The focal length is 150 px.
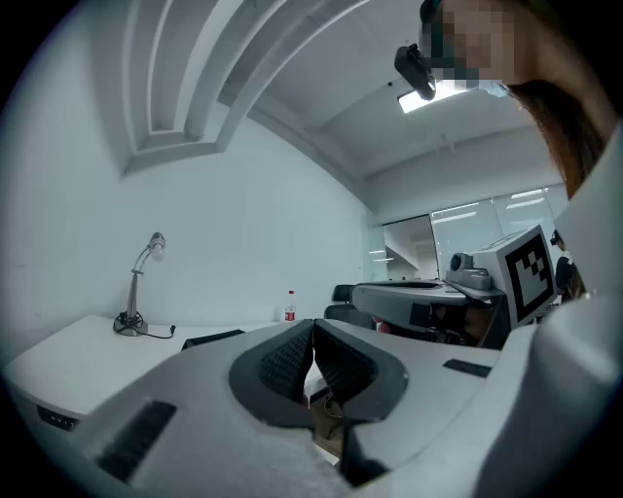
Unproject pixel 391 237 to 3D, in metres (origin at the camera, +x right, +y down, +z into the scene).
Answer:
(1.731, -0.224, 2.965)

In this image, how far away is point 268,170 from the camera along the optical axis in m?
1.082

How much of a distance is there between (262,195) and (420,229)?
305.1 centimetres

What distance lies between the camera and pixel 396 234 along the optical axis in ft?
10.013

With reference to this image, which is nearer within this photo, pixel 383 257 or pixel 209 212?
pixel 209 212

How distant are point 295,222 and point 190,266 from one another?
0.822 meters

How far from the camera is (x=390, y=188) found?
7.999ft

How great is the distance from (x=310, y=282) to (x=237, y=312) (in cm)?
62.5

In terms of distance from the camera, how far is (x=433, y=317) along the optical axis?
0.296 ft

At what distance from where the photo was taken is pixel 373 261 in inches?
85.15

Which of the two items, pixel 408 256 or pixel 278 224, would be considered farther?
pixel 408 256

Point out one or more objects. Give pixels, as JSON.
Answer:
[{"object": "box", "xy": [213, 337]}]

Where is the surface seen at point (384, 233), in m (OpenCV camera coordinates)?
(1.436, -0.280, 2.718)

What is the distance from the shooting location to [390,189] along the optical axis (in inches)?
96.12

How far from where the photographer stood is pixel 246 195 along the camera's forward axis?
0.932 m

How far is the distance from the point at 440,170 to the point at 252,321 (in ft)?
10.894

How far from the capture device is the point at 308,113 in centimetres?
161.9

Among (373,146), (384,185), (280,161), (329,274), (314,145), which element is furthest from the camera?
(384,185)
